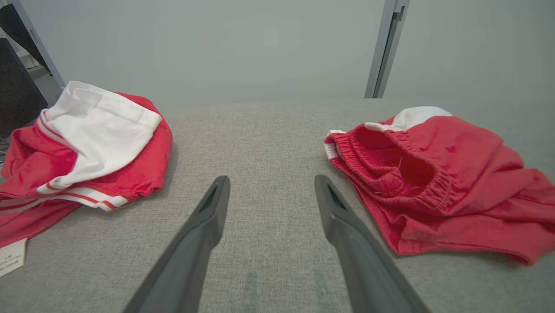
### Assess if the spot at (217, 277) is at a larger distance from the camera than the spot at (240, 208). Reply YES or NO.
NO

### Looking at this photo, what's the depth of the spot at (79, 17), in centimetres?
55.7

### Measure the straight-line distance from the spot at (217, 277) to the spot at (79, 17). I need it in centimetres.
79.1

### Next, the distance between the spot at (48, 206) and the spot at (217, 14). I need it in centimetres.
57.2

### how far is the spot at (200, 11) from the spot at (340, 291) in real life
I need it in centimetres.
68.2

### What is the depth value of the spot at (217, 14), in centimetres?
56.9

